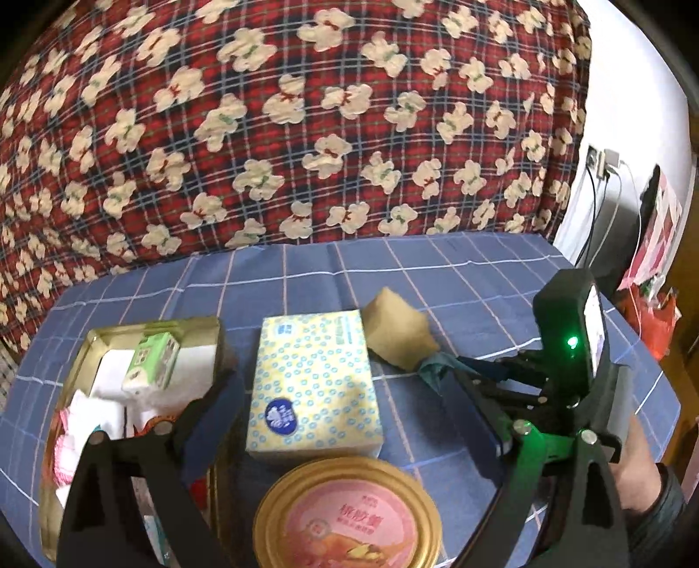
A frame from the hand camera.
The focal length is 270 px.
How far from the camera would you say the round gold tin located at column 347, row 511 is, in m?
Somewhere near 0.116 meters.
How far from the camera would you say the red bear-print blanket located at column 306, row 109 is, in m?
Somewhere near 0.301 meters.
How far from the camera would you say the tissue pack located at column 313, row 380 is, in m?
Somewhere near 0.185 meters.
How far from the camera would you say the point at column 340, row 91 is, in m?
Somewhere near 0.293 meters.
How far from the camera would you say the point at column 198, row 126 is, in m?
Somewhere near 0.269 meters.
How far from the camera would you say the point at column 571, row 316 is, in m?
Somewhere near 0.092 meters.
